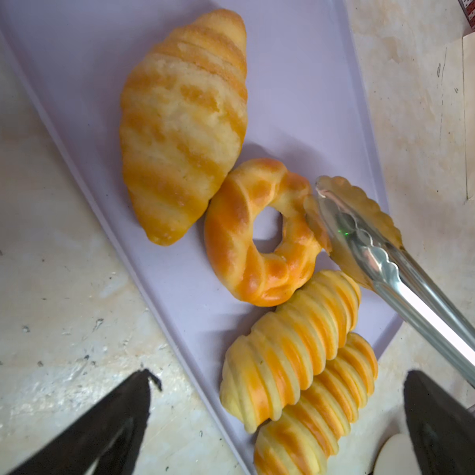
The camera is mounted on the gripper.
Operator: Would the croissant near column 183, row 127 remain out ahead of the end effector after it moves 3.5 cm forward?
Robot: yes
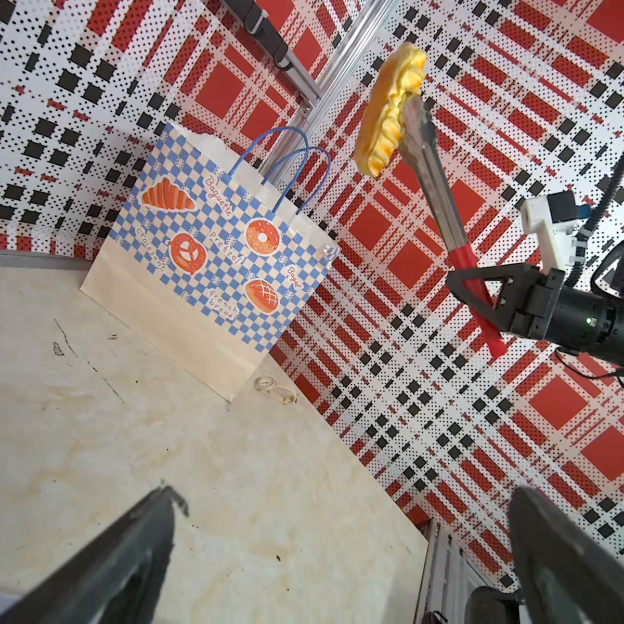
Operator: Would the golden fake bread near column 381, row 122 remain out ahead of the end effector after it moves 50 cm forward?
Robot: no
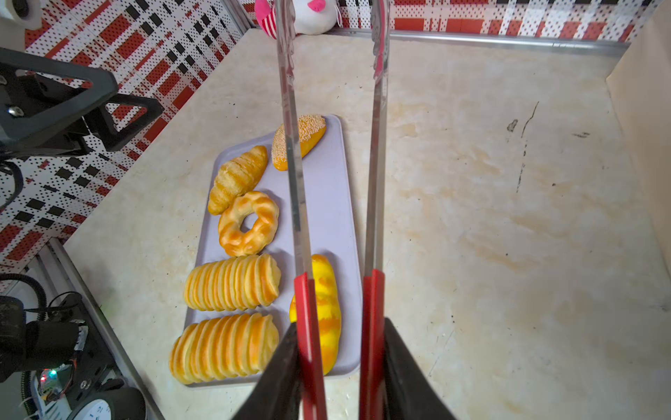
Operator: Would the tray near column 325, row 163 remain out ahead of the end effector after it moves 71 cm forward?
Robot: no
